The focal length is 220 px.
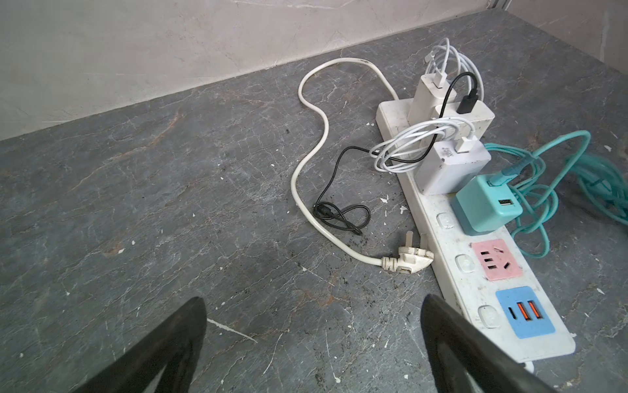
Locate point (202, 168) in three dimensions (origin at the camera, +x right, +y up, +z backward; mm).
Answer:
(-163, 26, -321)

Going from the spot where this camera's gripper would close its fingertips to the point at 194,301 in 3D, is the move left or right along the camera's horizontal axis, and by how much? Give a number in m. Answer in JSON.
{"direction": "left", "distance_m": 0.047}

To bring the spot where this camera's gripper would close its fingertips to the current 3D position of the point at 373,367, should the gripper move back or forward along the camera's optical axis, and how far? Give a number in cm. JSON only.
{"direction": "forward", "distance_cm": 10.4}

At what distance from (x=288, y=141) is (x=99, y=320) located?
0.956ft

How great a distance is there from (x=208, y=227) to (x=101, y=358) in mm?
144

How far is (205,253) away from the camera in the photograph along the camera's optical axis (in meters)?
0.258

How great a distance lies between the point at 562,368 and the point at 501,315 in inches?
2.94

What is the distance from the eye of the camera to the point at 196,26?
0.377 metres

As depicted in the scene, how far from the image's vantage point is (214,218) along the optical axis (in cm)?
28.0

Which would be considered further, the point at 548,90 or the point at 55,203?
the point at 548,90

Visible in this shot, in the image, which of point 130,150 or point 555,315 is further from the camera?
point 130,150

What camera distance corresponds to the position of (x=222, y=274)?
0.804 feet

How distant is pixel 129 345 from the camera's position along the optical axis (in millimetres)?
215

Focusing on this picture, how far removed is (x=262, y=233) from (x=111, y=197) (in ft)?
0.734

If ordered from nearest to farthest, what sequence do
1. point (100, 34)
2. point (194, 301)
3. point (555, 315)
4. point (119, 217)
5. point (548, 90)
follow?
1. point (194, 301)
2. point (555, 315)
3. point (119, 217)
4. point (100, 34)
5. point (548, 90)

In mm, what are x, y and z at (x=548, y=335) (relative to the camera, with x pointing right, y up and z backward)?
(195, -116, -183)

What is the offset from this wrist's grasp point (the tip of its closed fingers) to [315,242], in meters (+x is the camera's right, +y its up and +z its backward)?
(0.002, -0.010, -0.165)

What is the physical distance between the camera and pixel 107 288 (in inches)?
9.55

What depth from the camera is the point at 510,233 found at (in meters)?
0.242

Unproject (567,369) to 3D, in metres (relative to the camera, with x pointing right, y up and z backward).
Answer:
(0.225, -0.152, -0.195)

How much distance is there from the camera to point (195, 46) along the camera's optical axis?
1.303 ft

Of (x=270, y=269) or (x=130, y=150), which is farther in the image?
(x=130, y=150)

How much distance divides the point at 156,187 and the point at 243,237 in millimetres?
152

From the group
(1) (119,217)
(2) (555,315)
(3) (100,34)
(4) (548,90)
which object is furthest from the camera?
(4) (548,90)

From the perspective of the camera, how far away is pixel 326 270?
244mm

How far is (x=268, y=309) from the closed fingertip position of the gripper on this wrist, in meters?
0.154

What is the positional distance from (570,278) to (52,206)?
2.079ft
